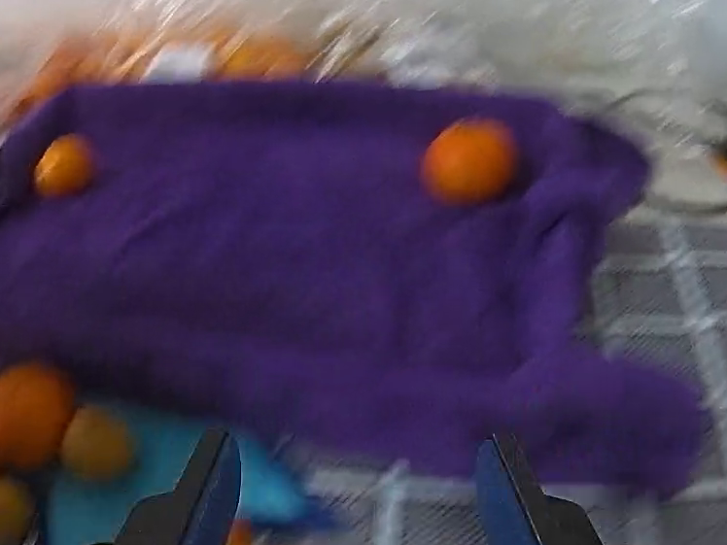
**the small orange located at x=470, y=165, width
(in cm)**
Probably around 4.6 cm.

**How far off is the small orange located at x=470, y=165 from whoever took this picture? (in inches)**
Somewhere near 10.8 in.

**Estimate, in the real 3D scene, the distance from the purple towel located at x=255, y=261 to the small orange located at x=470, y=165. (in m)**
Somewhere around 0.110 m.

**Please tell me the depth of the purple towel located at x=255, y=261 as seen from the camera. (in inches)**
It's roughly 10.8 in from the lens.

